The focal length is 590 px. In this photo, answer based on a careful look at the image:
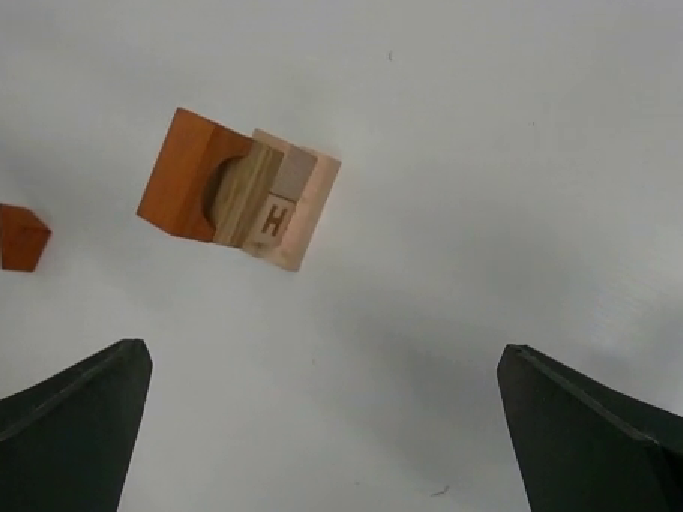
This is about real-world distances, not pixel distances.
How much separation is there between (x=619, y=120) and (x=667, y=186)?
41 millimetres

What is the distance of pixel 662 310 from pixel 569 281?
43 millimetres

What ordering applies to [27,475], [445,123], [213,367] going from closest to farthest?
[27,475] < [445,123] < [213,367]

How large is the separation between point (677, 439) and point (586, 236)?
22.6 centimetres

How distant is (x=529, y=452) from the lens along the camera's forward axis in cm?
12.9

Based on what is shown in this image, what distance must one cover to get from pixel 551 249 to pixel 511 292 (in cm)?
3.0

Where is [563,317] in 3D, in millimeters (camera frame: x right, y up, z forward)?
(111, -31, 297)

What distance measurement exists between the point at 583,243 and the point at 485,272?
0.166ft

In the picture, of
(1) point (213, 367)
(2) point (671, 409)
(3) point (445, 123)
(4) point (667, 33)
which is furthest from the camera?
(1) point (213, 367)

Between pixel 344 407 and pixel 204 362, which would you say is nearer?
pixel 344 407

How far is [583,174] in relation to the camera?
30.2 centimetres

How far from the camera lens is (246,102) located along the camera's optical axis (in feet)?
1.351

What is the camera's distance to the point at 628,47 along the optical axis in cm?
29.9

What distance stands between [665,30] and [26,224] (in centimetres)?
46.5

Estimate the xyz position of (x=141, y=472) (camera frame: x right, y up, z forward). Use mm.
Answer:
(-144, -156, 416)

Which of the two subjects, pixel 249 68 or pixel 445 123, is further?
pixel 249 68

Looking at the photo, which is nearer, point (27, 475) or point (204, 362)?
point (27, 475)

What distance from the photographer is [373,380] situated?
34.1 cm

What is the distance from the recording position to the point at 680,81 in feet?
0.939

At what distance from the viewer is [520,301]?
30.8 centimetres

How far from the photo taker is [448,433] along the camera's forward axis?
31.6cm

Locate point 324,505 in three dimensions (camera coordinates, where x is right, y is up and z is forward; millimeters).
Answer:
(-10, -148, 345)

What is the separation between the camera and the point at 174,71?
449 mm
